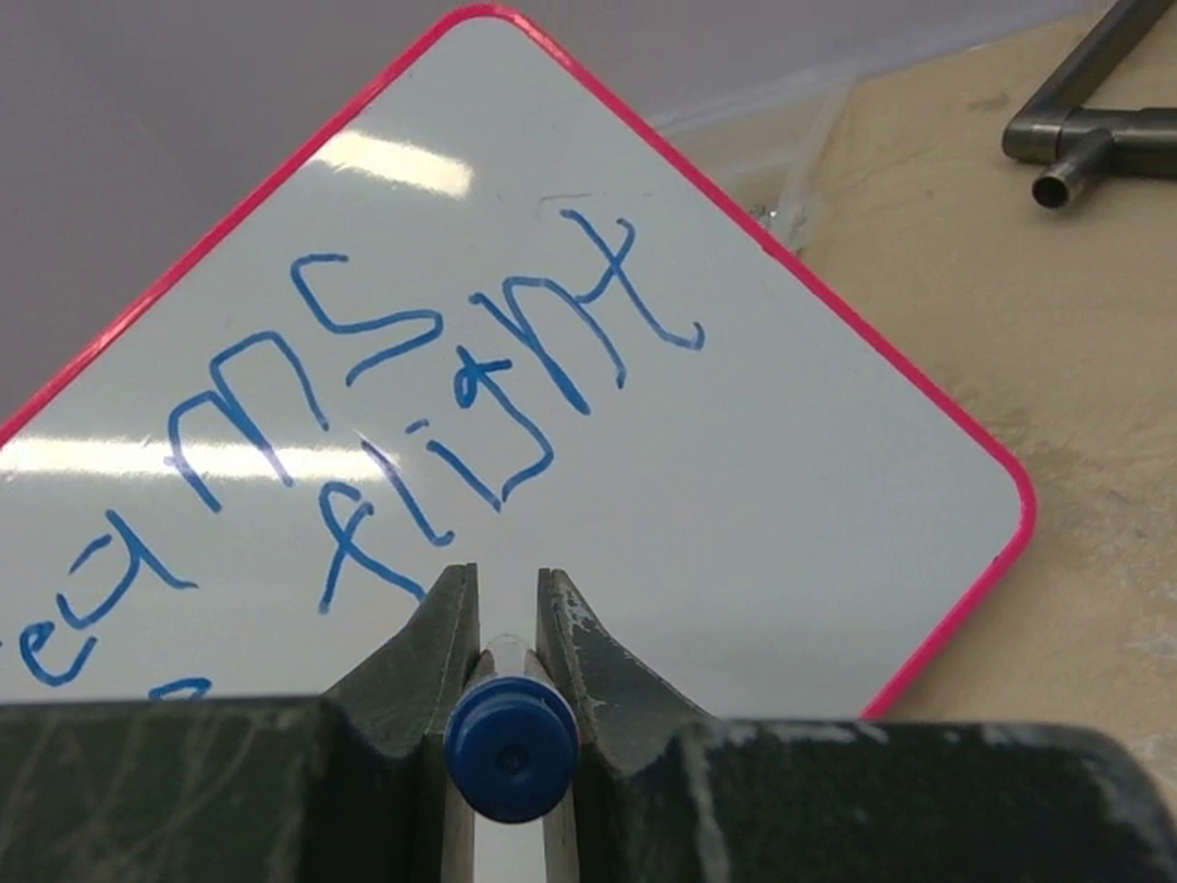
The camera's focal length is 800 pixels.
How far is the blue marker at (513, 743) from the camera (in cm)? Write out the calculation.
True size ≈ 1.4 cm
Edge pixels: (479, 811), (547, 676)
Size in pixels = √((547 - 479)² + (811 - 676)²) = 151 px
Distance from the camera = focal length × true size / size in pixels = 800 × 1.4 / 151 = 7.4 cm
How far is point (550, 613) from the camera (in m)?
0.118
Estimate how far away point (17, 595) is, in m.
0.280
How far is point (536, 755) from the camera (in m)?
0.077
